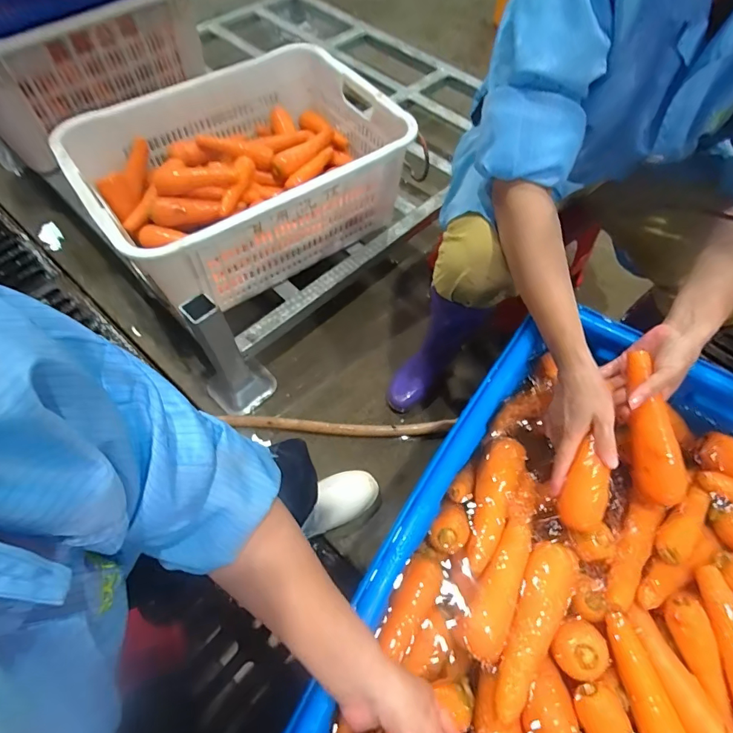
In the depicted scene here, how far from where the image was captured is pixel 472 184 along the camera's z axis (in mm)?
642

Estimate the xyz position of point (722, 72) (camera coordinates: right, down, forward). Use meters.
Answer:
(0.404, -0.333, 0.496)

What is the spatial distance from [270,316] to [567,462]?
611 mm

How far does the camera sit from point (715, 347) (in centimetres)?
110.6

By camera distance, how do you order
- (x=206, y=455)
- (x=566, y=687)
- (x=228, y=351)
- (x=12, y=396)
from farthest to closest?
(x=228, y=351), (x=566, y=687), (x=206, y=455), (x=12, y=396)

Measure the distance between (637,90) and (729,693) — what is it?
68.1 cm

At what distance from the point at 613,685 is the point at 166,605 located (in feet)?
2.279

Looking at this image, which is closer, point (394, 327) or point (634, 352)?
point (634, 352)

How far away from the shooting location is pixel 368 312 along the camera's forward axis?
108.4 cm

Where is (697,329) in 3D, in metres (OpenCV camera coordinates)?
(0.383, -0.042, 0.505)

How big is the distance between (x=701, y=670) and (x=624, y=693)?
3.41 inches

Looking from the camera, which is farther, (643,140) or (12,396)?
(643,140)

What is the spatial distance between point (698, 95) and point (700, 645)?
2.035ft

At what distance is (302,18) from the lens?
4.830ft

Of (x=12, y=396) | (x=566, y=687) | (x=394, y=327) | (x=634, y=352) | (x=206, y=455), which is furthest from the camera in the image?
(x=394, y=327)

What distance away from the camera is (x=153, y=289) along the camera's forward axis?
29.71 inches

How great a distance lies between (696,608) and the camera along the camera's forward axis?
0.477 metres

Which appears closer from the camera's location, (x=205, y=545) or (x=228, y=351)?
(x=205, y=545)

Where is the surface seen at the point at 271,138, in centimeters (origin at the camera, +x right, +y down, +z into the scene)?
(-20.3, -48.6, 93.2)

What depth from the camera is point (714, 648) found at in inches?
18.27

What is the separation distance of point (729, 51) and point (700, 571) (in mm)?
580

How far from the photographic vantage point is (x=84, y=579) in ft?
0.802

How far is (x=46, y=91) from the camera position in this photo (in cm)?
93.3
